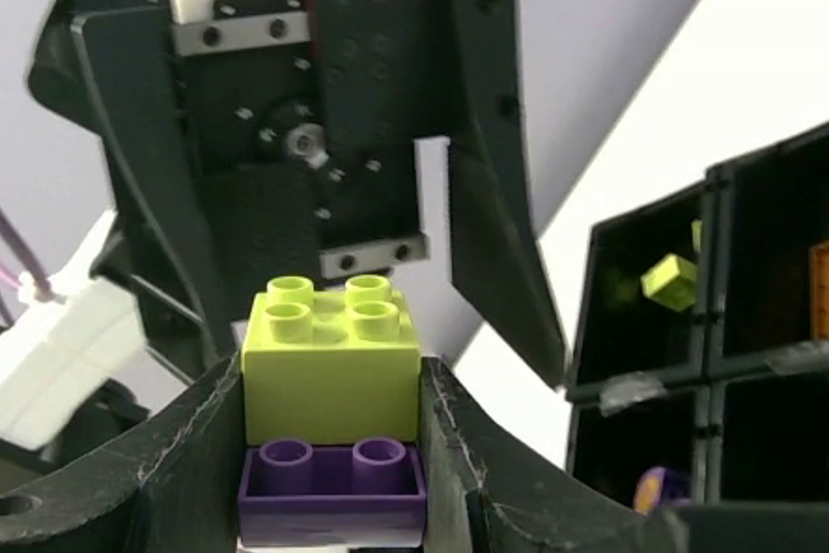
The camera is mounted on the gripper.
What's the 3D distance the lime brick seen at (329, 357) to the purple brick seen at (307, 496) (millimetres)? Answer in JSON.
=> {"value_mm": 24}
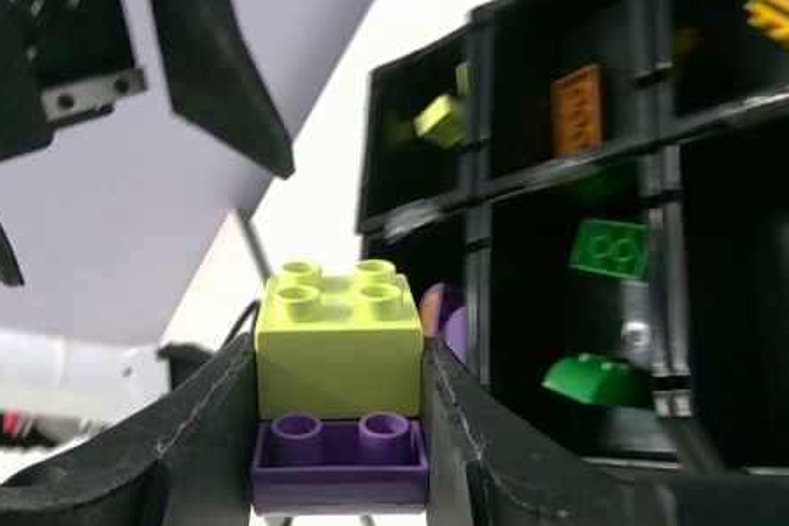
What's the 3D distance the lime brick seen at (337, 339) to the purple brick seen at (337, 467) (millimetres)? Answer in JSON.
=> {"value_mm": 24}
